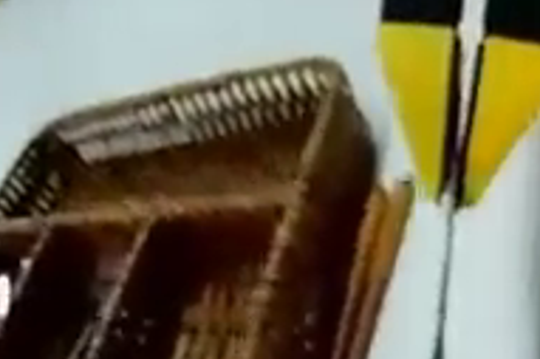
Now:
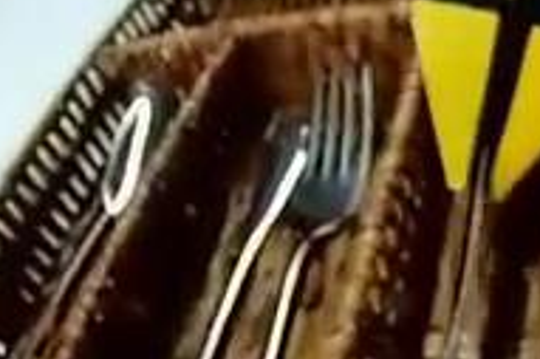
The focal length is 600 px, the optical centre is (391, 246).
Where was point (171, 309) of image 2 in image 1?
out of view
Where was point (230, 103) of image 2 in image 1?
[53, 278]
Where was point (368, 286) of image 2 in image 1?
out of view
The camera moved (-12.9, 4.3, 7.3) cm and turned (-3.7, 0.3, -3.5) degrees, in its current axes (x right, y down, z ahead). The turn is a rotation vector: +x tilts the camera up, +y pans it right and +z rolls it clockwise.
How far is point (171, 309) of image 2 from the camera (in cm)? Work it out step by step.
Same point in image 1: out of view, so can't triangulate
Depth ≈ 19.5 cm
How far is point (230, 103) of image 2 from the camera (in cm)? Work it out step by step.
Same point in image 1: (53, 278)
Lens distortion: too large to triangulate
Depth ≈ 22.4 cm
